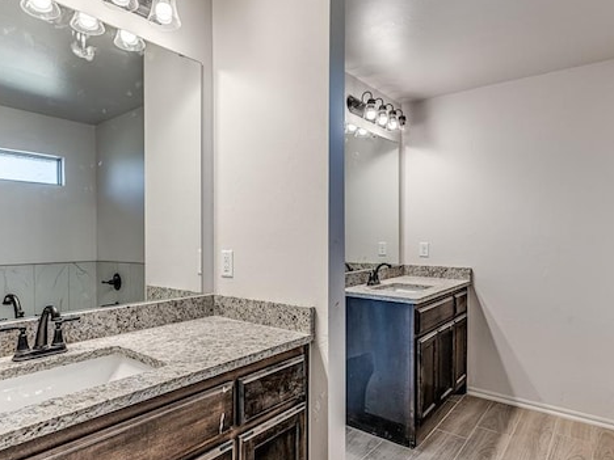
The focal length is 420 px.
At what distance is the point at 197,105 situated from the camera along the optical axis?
199cm

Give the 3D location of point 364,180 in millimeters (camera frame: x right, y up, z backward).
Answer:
(431, 383, -3325)

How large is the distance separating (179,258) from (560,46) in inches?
105

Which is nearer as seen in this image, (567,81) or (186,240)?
(186,240)

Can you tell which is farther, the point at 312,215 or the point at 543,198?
the point at 543,198

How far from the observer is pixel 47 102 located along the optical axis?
1.52 meters

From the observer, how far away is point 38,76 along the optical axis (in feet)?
4.88

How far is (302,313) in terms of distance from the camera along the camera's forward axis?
5.51ft

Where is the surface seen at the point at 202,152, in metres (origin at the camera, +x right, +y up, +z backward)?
(-0.51, 0.37, -1.99)

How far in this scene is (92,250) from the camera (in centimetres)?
163

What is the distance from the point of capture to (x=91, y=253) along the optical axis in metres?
1.62

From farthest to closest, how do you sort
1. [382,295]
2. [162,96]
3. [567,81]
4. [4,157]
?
[567,81] → [382,295] → [162,96] → [4,157]

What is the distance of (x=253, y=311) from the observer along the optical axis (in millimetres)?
1832

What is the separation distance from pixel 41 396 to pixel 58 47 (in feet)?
4.09

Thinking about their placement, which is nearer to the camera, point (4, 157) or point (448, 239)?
point (4, 157)

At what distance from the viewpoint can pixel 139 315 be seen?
5.47ft

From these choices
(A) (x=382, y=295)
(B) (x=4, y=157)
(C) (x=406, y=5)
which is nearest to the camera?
(B) (x=4, y=157)

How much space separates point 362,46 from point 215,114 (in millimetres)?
1205

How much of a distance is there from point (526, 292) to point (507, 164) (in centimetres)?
99

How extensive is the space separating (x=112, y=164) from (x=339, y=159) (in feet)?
3.13

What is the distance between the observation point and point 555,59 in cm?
303

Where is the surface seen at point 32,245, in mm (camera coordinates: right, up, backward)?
(-1027, -59, -1462)

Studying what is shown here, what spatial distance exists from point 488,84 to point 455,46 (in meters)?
0.87
